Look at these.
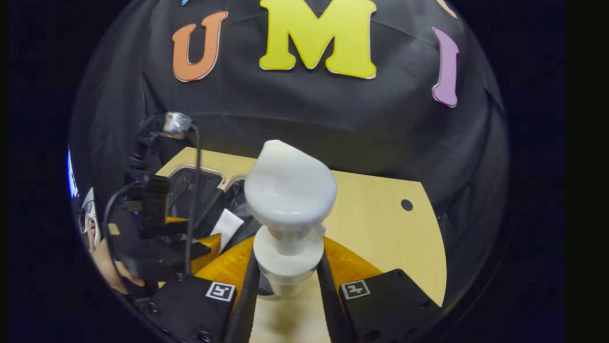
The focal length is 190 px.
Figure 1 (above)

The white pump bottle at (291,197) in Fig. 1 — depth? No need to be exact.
7 cm
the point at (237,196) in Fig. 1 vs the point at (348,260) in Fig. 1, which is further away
the point at (237,196) in Fig. 1
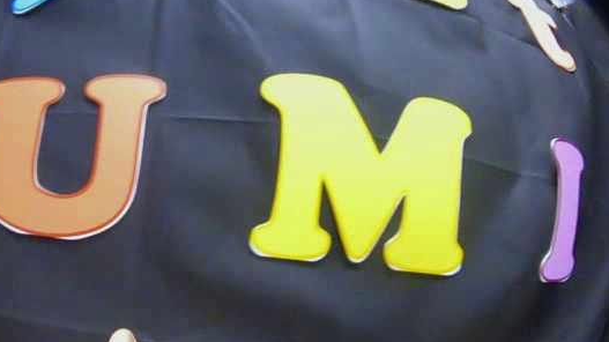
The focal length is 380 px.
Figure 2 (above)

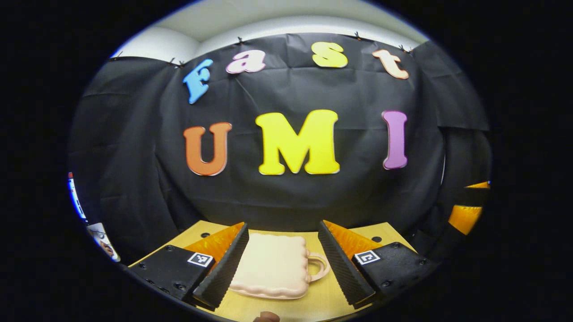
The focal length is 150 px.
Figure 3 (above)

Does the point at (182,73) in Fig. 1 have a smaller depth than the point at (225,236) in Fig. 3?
no
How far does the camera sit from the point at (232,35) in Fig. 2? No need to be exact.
52 cm
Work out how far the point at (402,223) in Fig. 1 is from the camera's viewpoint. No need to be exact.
51 cm
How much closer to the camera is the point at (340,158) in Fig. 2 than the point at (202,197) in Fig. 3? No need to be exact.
13 cm
